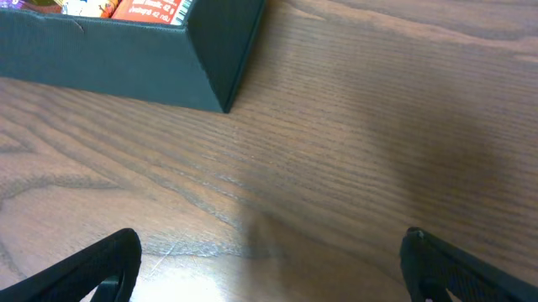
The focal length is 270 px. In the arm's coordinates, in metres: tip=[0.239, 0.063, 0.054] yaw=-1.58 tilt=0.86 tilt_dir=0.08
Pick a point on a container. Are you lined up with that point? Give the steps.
Container: at (168, 58)
Where the gripper would land, going straight down: (278, 259)
Offset right in the image: about -0.055 m
Offset up in the image: about 0.098 m
Image right, in the arm's axes = (cos(yaw), sin(yaw)) = (cos(-1.58), sin(-1.58)) = (-0.009, -1.000)
Image up, in the arm's axes = (-sin(yaw), cos(yaw)) = (1.000, -0.009)
Move = offset right * image right + offset up * image up = -0.055 * (-0.009, -1.000) + 0.098 * (1.000, -0.009) = (0.098, 0.054) m
Target = tip + move = (0.239, 0.063) + (0.098, 0.054) = (0.337, 0.117) m
Length of the move = sqrt(0.098^2 + 0.054^2) = 0.112 m
Lined up (within 0.02 m)? 0.112 >= 0.02, so no
